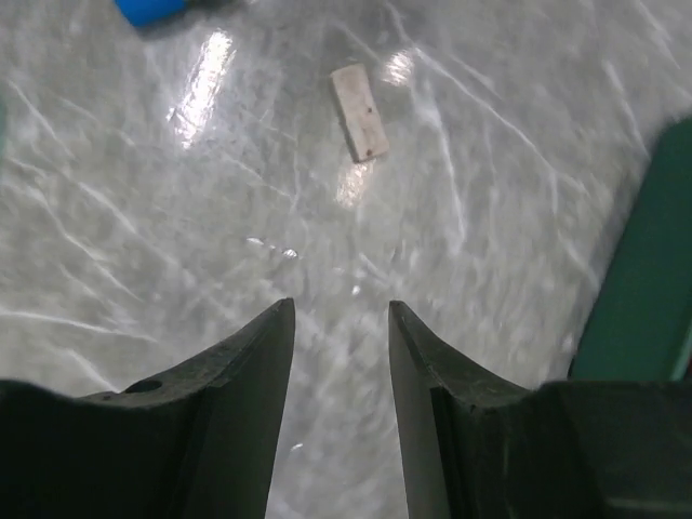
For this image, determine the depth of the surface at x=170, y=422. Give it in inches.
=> 2.1
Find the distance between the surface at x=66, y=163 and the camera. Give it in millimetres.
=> 240
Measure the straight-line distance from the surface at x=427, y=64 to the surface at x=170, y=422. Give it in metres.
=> 0.267
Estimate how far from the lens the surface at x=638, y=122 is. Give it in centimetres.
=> 29.5
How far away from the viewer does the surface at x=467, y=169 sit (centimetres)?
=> 27.8
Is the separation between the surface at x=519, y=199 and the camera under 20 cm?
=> No
